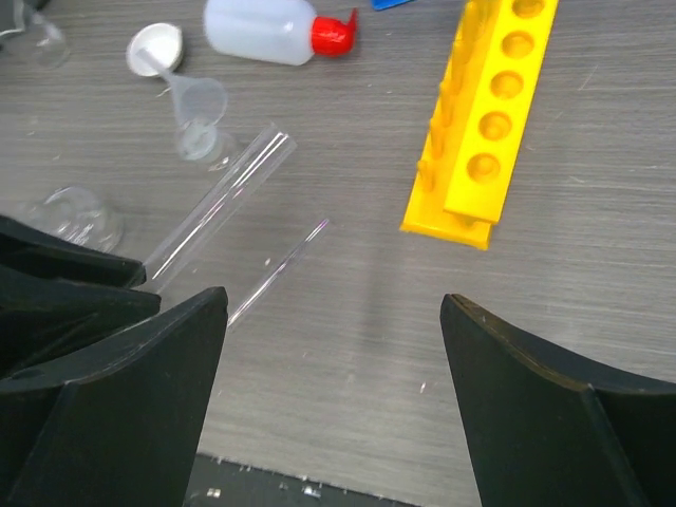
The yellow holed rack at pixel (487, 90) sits 0.22 m from the gripper's fingertips.
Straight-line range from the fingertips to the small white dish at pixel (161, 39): 0.45 m.
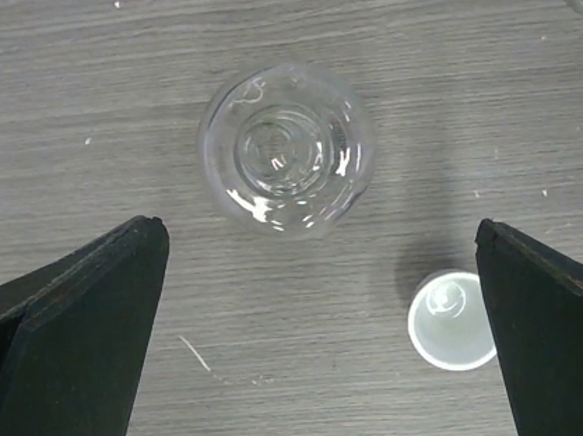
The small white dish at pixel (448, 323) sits 0.14 m from the gripper's fingertips.
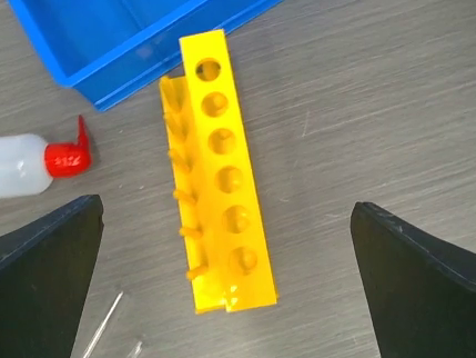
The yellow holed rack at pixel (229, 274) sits 0.19 m from the gripper's fingertips.
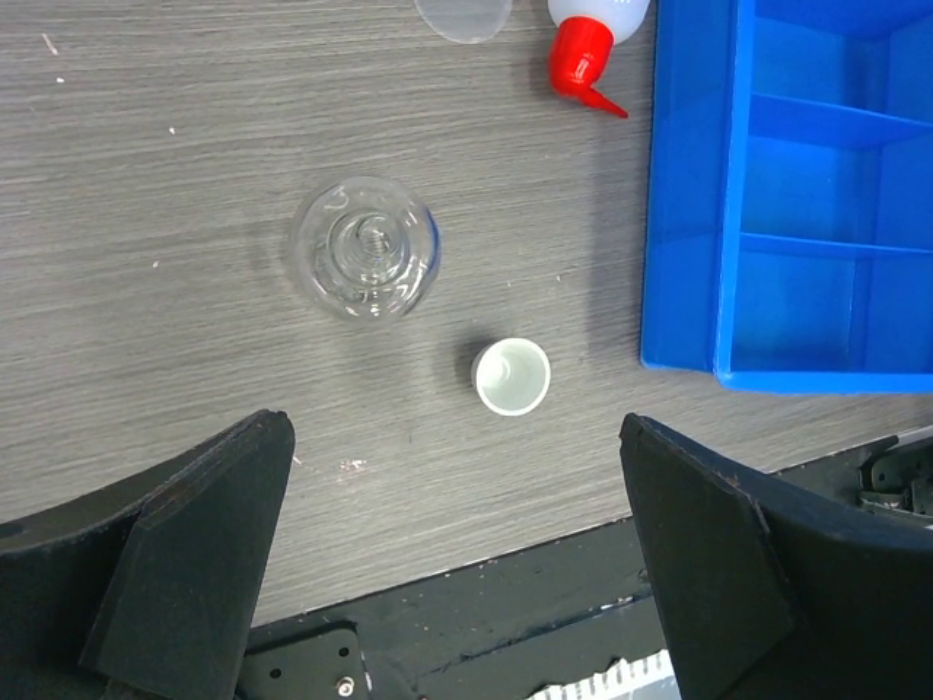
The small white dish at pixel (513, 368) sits 0.20 m from the gripper's fingertips.
